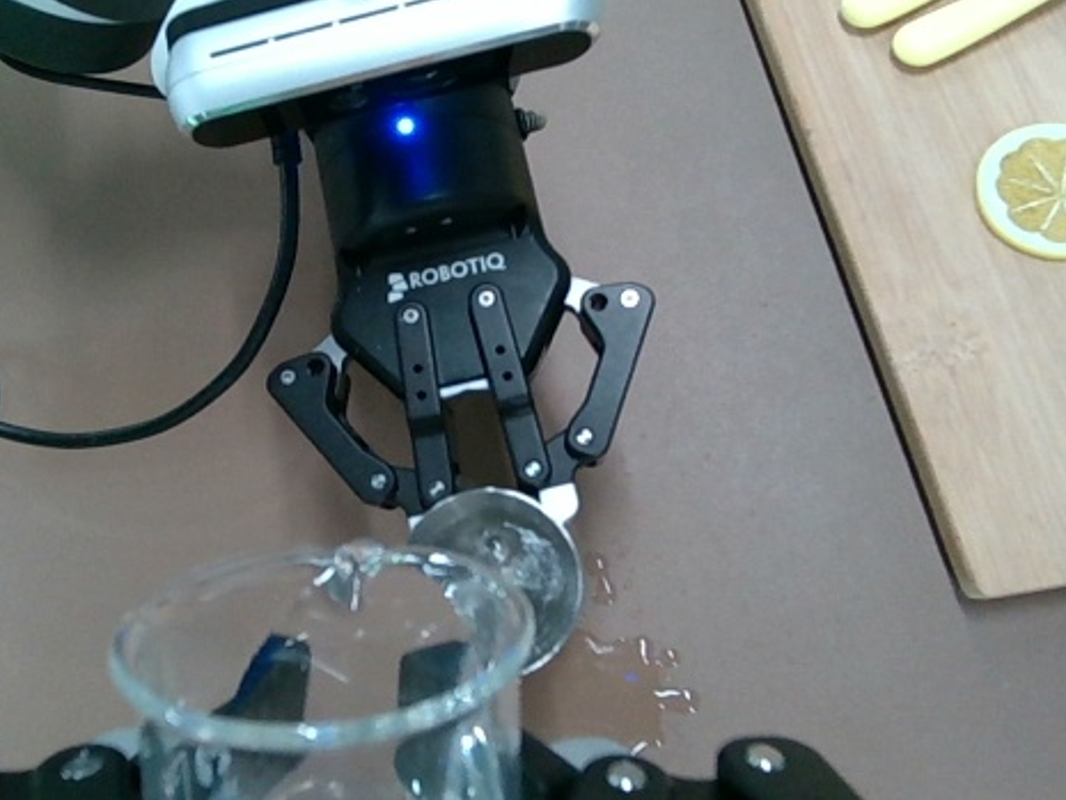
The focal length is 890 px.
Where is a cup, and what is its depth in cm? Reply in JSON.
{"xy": [324, 695], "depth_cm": 14.7}
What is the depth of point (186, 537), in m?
0.413
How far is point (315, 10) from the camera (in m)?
0.225
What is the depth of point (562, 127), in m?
0.435
